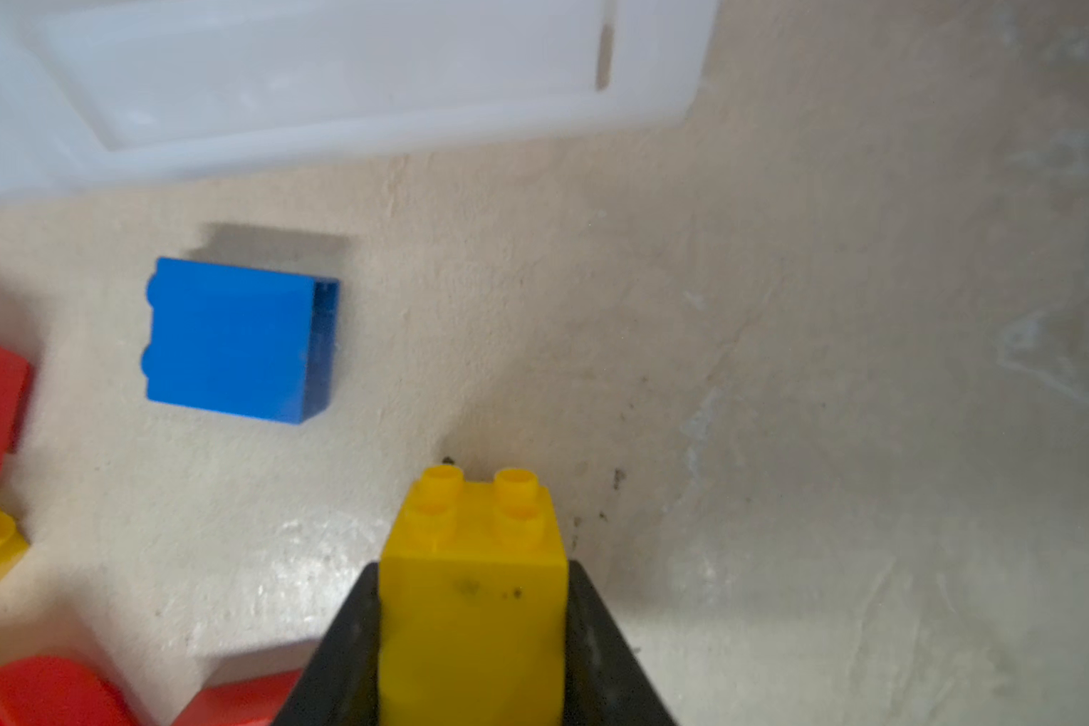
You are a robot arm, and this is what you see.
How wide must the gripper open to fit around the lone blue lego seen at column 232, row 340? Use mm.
42
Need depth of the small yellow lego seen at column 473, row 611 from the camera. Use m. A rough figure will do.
0.08
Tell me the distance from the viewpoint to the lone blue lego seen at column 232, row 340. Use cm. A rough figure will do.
11
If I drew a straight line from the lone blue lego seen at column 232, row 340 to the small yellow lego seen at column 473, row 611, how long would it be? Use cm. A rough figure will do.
8
